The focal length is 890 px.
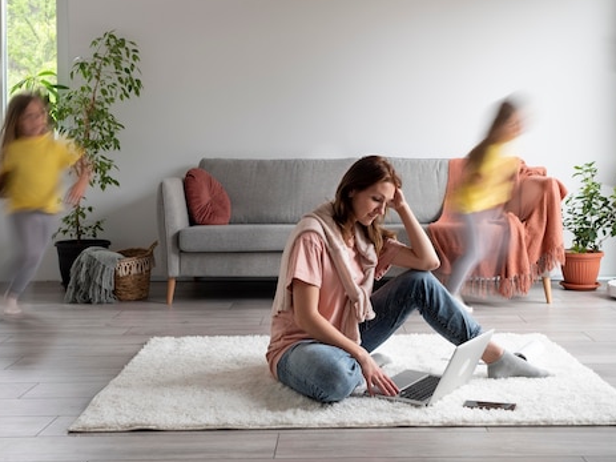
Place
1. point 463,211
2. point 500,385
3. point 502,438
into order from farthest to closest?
1. point 463,211
2. point 500,385
3. point 502,438

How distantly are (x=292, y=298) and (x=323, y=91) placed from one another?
11.4ft

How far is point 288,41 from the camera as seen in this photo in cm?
609

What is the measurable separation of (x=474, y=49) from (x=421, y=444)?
4.05m

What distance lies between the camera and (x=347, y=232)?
286 cm

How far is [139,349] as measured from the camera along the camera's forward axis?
3.87 meters

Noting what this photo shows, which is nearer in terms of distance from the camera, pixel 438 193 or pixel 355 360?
pixel 355 360

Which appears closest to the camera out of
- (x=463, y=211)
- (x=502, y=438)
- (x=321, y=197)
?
(x=502, y=438)

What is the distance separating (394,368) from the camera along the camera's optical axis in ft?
11.1

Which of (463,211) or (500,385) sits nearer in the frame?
(500,385)

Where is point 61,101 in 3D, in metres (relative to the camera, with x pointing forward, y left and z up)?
(6.03, 1.64, 0.86)

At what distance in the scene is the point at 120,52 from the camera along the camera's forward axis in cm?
592

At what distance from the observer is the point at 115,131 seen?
6011 mm

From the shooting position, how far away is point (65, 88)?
19.5 feet

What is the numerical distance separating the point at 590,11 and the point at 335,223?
3881mm

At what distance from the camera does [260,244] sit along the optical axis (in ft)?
16.9

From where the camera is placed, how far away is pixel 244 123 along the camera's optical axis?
241 inches

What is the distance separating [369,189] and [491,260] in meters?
2.46

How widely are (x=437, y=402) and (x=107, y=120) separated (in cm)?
364

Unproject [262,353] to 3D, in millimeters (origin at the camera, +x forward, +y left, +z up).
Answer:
(3661, 186, -505)

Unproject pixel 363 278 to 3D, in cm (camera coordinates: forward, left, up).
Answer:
(292, -18, -16)

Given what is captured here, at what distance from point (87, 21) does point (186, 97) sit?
837 millimetres

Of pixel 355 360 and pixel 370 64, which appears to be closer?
pixel 355 360
